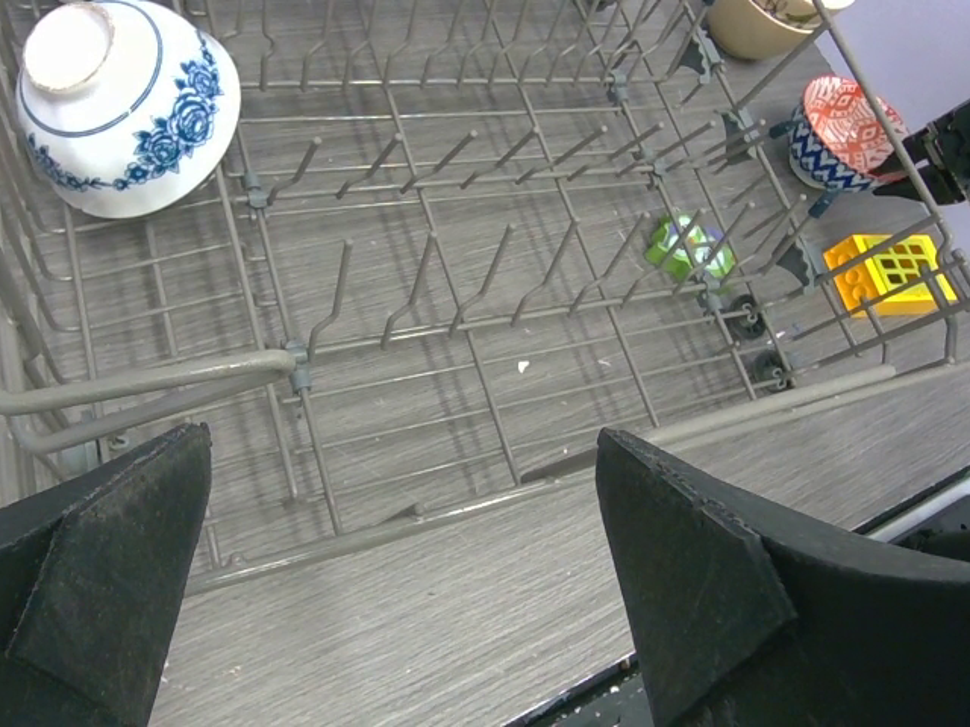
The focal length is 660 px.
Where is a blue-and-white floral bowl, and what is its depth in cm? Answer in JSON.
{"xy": [129, 97], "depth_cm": 30.2}
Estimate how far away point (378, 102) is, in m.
0.49
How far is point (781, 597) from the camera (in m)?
0.08
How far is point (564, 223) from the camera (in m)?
0.50
